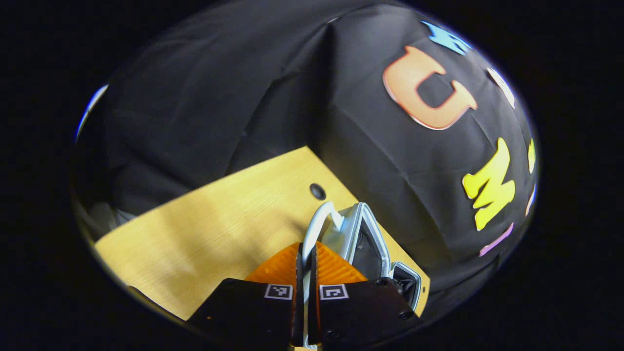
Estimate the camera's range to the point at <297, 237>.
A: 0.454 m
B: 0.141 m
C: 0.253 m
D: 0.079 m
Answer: C: 0.253 m
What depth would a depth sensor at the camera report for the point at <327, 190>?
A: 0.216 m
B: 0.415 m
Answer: B: 0.415 m
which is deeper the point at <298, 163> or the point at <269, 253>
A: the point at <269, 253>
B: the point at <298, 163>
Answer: B: the point at <298, 163>
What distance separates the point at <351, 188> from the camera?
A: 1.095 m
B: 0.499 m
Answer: B: 0.499 m
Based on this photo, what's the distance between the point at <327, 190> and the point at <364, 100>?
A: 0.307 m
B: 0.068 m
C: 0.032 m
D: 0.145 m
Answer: A: 0.307 m
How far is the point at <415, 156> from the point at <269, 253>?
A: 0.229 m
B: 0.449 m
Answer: B: 0.449 m
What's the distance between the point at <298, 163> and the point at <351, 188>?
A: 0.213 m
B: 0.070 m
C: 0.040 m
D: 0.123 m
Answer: A: 0.213 m
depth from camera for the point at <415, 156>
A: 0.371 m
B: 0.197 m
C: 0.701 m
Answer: A: 0.371 m
